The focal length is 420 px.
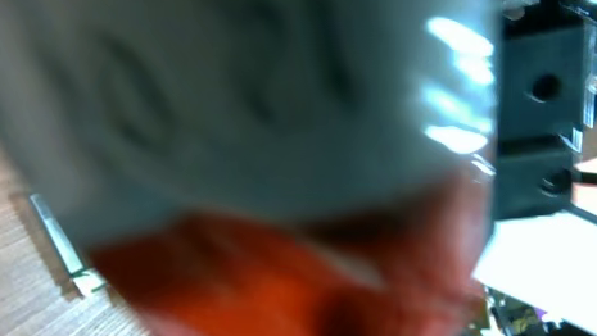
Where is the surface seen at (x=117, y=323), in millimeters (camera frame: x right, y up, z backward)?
(-180, -155, -409)

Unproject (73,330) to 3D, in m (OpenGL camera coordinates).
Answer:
(-0.203, -0.147, -0.372)

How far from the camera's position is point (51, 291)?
37.0 centimetres

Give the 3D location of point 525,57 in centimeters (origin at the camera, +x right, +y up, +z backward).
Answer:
(5.6, 2.7, -10.2)

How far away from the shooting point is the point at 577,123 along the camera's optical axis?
10.4 cm

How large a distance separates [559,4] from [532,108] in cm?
2.5

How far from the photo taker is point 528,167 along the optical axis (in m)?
0.105

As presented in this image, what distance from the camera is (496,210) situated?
0.367 feet

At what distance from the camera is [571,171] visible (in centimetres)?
10.3

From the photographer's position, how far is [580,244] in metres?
0.213

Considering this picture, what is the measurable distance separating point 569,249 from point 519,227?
0.030 metres

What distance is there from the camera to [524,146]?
106 mm

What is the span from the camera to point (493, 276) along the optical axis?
0.750 feet

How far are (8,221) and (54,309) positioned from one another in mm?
89

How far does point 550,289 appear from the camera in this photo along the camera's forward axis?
226 mm
